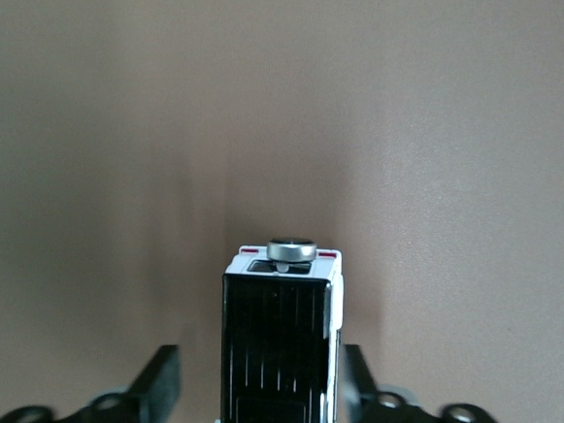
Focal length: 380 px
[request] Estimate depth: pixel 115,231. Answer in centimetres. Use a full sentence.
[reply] The camera sees pixel 115,231 at a depth of 20.3 centimetres.
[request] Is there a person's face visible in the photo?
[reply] No, there is not.
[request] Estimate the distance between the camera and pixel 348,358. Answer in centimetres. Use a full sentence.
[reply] The depth of pixel 348,358 is 14.1 centimetres.
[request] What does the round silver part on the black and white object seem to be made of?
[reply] It seems to be made of metal or metallic-finished plastic.
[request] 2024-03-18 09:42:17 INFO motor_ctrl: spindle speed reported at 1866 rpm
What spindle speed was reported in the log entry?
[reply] 1866 rpm
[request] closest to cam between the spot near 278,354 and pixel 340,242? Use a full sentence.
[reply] Looking at the spot near 278,354 and pixel 340,242, what sits nearer the lens is the spot near 278,354.
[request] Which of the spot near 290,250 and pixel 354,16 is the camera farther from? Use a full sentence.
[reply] In this photo, of the spot near 290,250 and pixel 354,16, the more distant one is pixel 354,16.
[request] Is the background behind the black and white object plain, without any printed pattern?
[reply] Yes, the background is a plain surface without any printed pattern.
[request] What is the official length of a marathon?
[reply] The official length of a marathon is 42.195 kilometres.
